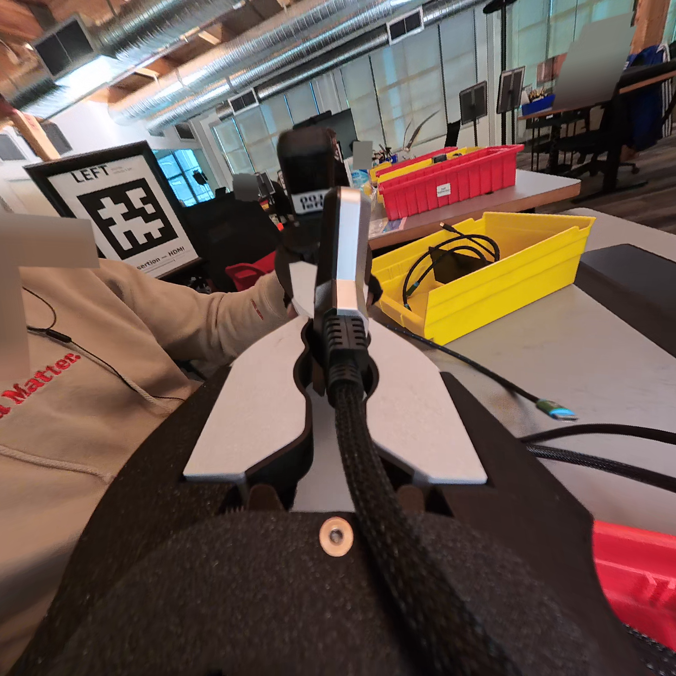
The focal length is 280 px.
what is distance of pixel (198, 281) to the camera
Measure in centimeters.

Somewhere near 97 centimeters.

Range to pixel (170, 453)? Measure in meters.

I'd estimate 0.07 meters.

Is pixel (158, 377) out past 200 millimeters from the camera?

Yes.

